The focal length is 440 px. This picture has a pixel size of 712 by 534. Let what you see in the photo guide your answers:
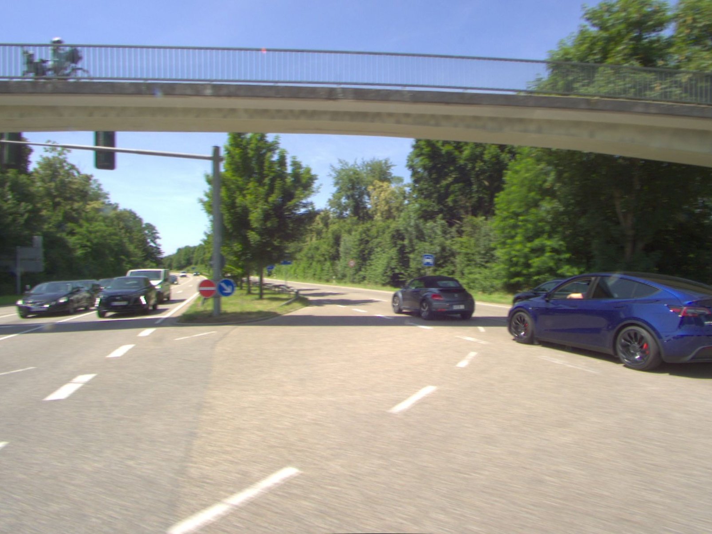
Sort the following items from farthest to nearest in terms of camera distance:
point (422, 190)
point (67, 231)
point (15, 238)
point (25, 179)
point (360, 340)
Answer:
1. point (67, 231)
2. point (25, 179)
3. point (15, 238)
4. point (422, 190)
5. point (360, 340)

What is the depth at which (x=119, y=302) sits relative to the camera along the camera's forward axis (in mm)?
16972

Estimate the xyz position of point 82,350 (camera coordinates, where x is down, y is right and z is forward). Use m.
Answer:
(1.64, -5.57, 9.18)

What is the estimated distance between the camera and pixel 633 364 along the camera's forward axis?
753cm

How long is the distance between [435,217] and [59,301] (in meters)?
25.8

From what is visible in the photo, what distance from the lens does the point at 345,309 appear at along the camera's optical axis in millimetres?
19088

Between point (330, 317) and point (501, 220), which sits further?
point (501, 220)

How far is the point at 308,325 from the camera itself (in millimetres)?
13104

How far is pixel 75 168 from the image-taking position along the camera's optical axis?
74649 mm

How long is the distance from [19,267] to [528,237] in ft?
135

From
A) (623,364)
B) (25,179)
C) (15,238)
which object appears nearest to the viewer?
(623,364)

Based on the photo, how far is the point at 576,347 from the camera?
8520 mm

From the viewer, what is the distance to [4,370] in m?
7.38

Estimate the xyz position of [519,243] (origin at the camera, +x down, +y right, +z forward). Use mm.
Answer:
(-1322, 9513, 25009)

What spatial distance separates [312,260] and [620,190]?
60.3 m

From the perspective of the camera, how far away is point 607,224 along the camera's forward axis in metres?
19.3

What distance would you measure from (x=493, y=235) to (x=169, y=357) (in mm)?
24479

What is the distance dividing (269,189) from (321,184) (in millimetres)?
2710

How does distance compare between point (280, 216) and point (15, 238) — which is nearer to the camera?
point (280, 216)

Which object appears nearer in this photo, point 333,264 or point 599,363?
point 599,363

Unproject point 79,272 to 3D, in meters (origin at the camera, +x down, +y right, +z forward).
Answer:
(0.66, -34.40, 56.23)

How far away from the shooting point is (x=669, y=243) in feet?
86.9

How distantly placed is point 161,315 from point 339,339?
9.50 m
